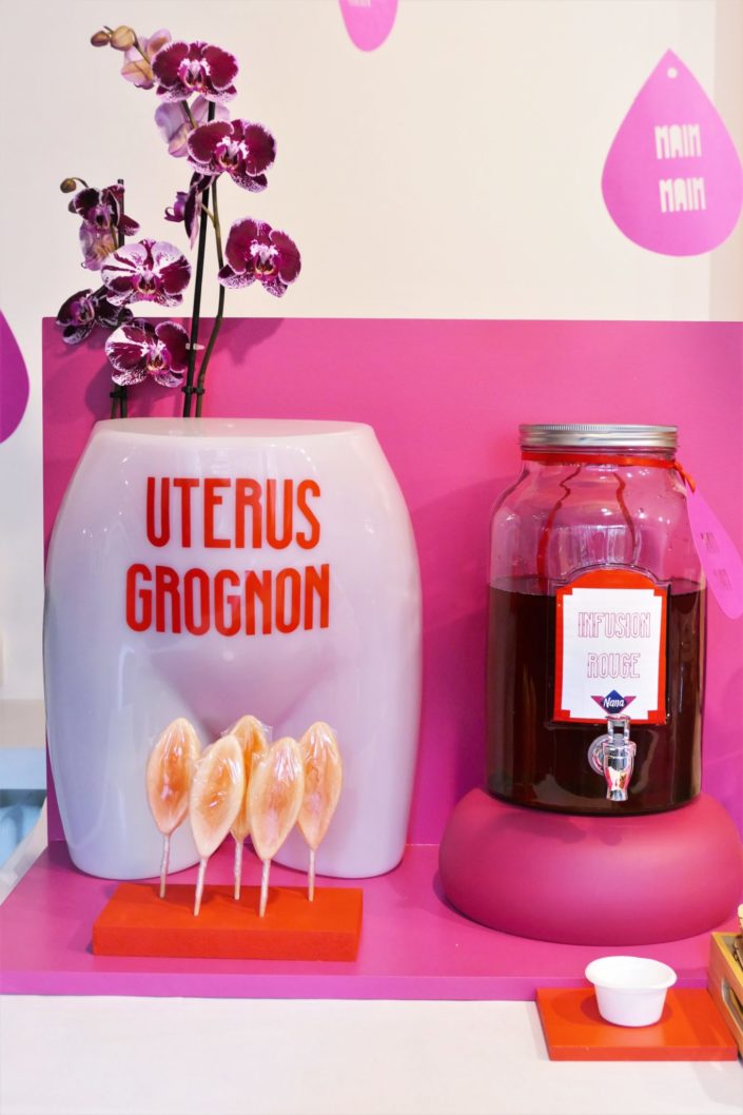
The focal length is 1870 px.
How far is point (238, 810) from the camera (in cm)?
128.3
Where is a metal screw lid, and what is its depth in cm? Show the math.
Position in the image: (597, 436)
Endpoints: (519, 433), (677, 438)
Size in the image = √((677 − 519)² + (438 − 433)²) = 158 px
Real size ≈ 11.1 cm
Depth = focal length × real size ÷ size in the image = 1870 × 11.1 ÷ 158 = 131.4 cm
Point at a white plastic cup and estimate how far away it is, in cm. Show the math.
Position in the image: (630, 988)
Endpoints: (586, 978), (665, 996)
Size in the image = √((665 − 586)² + (996 − 978)²) = 81 px
Real size ≈ 5.2 cm
Depth = focal length × real size ÷ size in the image = 1870 × 5.2 ÷ 81 = 120.0 cm
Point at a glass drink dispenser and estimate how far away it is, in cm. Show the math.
Position in the image: (594, 626)
Endpoints: (594, 425), (594, 813)
Size in the image = 813 − 425 = 388 px
Real size ≈ 27.6 cm
Depth = focal length × real size ÷ size in the image = 1870 × 27.6 ÷ 388 = 133.0 cm
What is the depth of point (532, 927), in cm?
129.3
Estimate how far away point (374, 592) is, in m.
1.36
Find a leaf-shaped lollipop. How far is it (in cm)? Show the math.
Position in the image: (215, 801)
Endpoints: (195, 915), (229, 736)
Size in the image = √((229 − 195)² + (915 − 736)²) = 182 px
Real size ≈ 12.4 cm
Depth = focal length × real size ÷ size in the image = 1870 × 12.4 ÷ 182 = 127.4 cm
